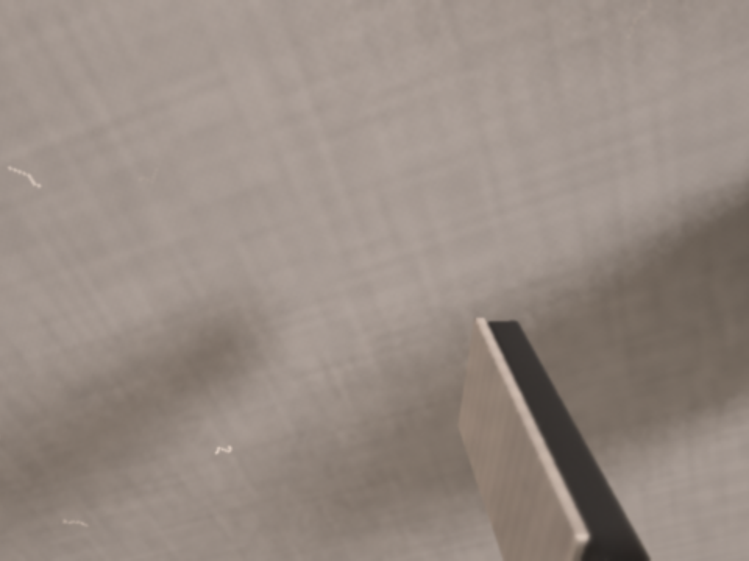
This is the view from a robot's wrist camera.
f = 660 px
### wrist camera vertical offset from the tool axis to pixel column 456, row 103
Answer in cm.
3.0 cm up.

### In gripper-forward terms, how far away is pixel column 456, row 103 from the tips, in cm?
4.7 cm.

### Should the hand be moved left or right to match up with pixel column 456, row 103?
Right.

